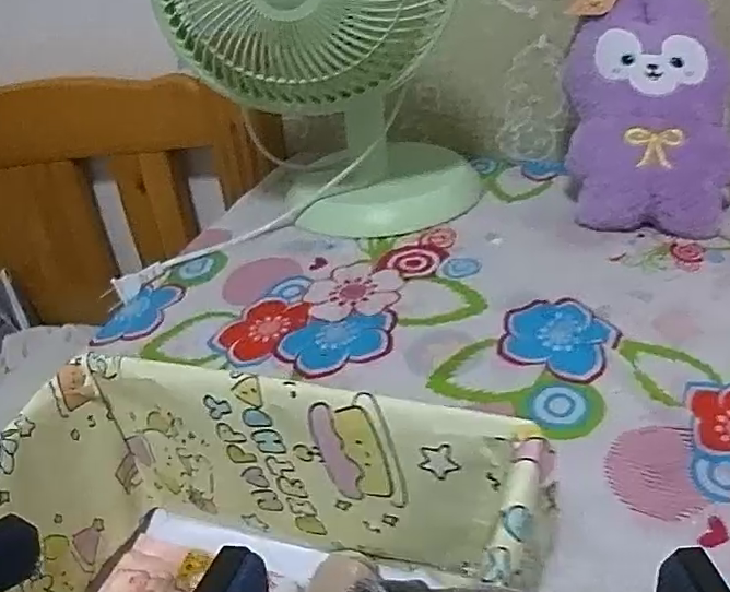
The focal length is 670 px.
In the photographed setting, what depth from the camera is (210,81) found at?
0.478 meters

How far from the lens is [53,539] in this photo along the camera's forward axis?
24.5 cm

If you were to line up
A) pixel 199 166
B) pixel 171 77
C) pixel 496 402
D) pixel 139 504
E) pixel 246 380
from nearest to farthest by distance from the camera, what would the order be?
pixel 246 380, pixel 139 504, pixel 496 402, pixel 171 77, pixel 199 166

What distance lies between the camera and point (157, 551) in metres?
0.284

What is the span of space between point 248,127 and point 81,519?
49.6cm

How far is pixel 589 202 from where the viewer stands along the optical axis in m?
0.503

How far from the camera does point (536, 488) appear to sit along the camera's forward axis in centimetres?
18.4

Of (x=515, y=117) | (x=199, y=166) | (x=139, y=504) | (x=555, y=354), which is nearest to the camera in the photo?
(x=139, y=504)

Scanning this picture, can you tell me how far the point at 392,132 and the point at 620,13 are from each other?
0.878ft

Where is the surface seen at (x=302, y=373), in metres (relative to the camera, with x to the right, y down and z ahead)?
(-0.038, 0.045, 0.400)

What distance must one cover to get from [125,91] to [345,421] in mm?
627

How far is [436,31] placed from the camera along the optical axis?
43.4cm

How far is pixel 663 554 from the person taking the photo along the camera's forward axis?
0.255 metres

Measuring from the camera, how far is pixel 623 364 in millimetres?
361

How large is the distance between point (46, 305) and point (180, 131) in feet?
1.387

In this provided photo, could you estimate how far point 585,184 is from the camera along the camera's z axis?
1.657ft

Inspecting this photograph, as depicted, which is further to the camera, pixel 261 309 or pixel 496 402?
pixel 261 309

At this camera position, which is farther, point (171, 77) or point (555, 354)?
point (171, 77)

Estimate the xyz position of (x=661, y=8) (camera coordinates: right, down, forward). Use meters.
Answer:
(0.238, -0.252, 0.493)

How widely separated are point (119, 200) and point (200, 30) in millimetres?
452

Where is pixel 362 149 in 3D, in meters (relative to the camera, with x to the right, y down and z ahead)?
(-0.004, -0.125, 0.564)

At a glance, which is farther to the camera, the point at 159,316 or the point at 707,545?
the point at 159,316

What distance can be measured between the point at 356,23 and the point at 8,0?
607mm
